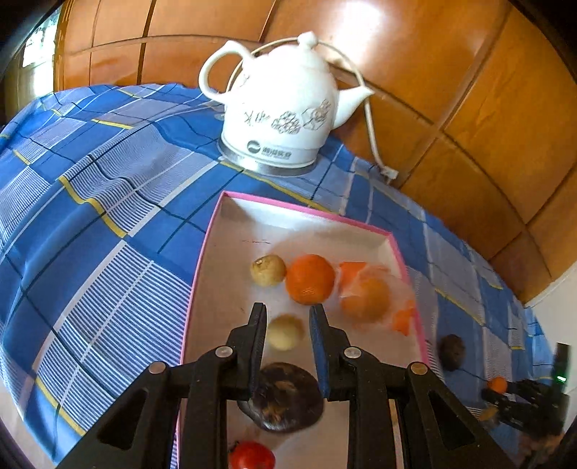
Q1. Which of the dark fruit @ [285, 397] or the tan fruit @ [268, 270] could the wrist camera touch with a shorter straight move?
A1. the dark fruit

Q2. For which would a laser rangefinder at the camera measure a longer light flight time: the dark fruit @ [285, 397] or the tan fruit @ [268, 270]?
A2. the tan fruit

